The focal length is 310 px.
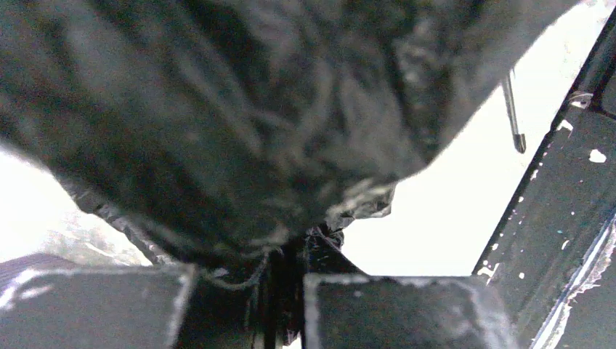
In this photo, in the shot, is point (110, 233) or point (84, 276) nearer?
point (84, 276)

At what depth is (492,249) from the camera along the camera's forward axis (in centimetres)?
24.1

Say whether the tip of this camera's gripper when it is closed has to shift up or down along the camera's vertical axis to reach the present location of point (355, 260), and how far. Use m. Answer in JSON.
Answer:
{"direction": "down", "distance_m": 0.052}

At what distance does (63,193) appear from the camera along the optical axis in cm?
29.3

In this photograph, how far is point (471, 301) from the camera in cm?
3.2

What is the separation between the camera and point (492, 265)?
0.795 ft

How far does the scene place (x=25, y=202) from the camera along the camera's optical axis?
30.0 centimetres

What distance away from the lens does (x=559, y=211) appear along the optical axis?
230 millimetres

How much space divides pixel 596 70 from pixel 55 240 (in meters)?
0.474

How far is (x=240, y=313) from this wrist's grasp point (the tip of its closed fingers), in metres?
0.102

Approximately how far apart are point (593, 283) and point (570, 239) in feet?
0.118

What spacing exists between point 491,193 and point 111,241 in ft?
1.085

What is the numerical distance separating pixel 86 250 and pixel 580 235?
1.372 ft

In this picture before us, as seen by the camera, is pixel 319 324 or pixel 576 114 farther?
pixel 576 114

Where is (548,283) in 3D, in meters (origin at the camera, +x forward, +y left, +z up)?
(0.235, -0.184, -0.082)

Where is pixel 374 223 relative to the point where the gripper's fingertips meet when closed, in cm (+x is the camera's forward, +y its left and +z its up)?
(10.3, -6.0, -2.0)

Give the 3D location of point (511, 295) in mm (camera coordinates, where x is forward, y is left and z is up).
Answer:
(241, -159, -92)

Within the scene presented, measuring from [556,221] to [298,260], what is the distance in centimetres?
23.7

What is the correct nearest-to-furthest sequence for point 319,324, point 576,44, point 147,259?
point 319,324, point 576,44, point 147,259

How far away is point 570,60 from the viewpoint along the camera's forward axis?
0.725 feet

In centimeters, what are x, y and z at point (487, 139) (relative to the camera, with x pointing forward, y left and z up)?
(23.4, -13.5, 2.7)

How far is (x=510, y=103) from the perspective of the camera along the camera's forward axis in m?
0.228

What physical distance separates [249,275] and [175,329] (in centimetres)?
4.3

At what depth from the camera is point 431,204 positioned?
0.245 metres

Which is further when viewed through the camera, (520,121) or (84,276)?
(520,121)

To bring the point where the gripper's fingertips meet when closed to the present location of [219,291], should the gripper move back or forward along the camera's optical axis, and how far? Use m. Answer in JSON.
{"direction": "back", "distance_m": 0.111}

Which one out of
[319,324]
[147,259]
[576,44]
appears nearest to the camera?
[319,324]
